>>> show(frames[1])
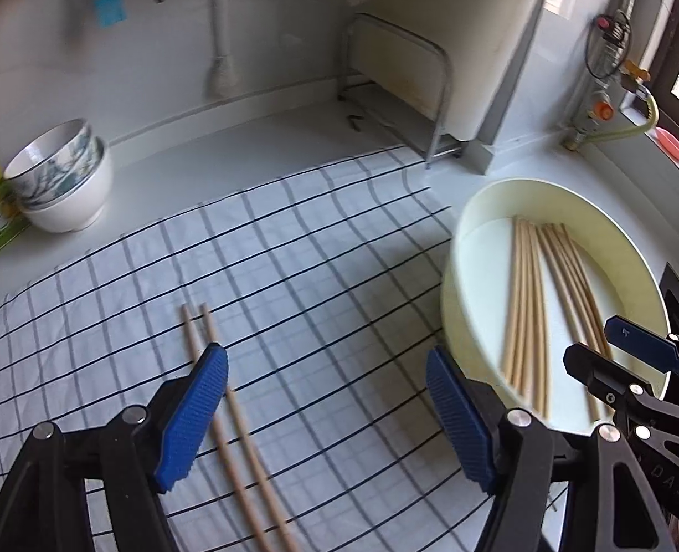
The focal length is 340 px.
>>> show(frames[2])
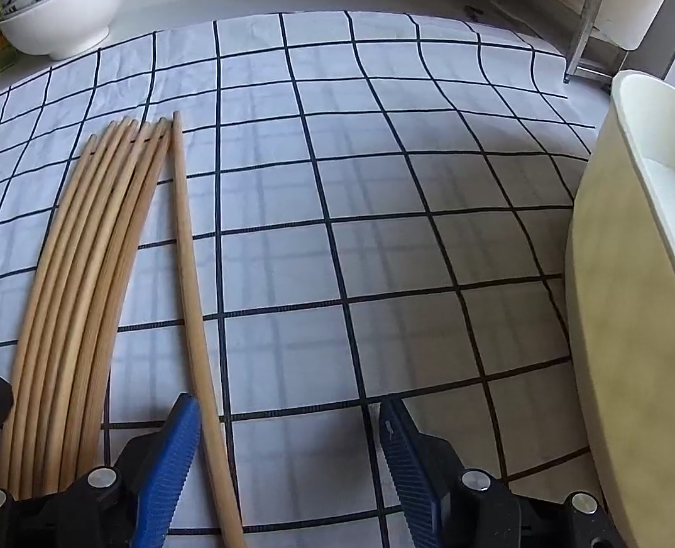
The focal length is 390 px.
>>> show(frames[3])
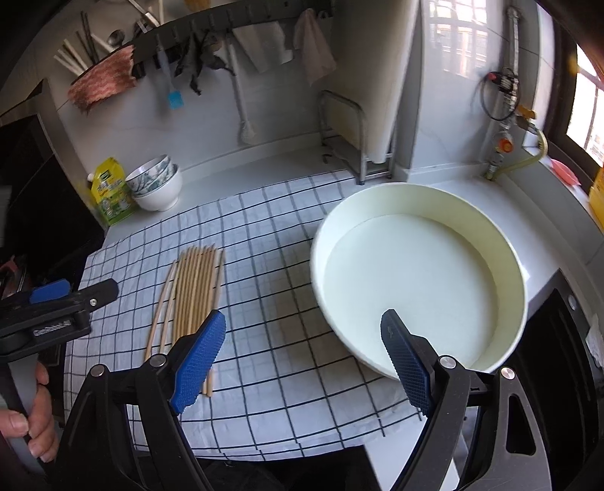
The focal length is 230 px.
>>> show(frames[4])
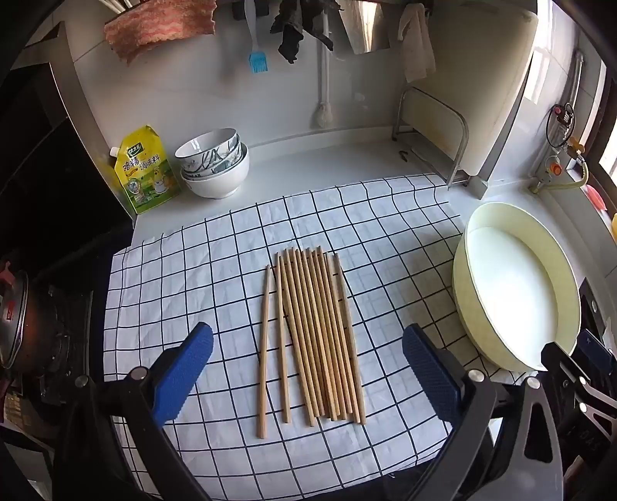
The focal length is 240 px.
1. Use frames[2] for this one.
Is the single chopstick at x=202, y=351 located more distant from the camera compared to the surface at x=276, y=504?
yes
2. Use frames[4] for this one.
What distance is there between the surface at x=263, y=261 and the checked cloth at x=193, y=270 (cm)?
11.8 cm
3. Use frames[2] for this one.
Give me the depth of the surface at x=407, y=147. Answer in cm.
The depth is 19.5 cm.
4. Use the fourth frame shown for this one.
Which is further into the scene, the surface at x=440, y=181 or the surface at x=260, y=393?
That would be the surface at x=440, y=181.
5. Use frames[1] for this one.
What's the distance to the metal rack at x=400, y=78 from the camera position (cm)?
The camera is 39.5 cm from the metal rack at x=400, y=78.
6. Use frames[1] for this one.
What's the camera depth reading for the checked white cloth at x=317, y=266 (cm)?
It's 33.6 cm away.
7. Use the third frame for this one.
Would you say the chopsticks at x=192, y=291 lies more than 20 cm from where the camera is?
yes
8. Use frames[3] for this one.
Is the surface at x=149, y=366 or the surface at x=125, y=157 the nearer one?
The surface at x=149, y=366 is nearer.
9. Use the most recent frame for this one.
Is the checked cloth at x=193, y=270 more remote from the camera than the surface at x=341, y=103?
no
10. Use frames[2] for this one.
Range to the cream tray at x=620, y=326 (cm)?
Maybe 9.5 cm.
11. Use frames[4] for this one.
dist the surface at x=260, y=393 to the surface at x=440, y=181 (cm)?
It comes to 47.4 cm.
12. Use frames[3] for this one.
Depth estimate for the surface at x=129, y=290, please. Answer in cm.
Roughly 35.1 cm from the viewpoint.
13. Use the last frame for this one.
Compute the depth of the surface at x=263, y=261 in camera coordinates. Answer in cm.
Close to 34.9 cm.
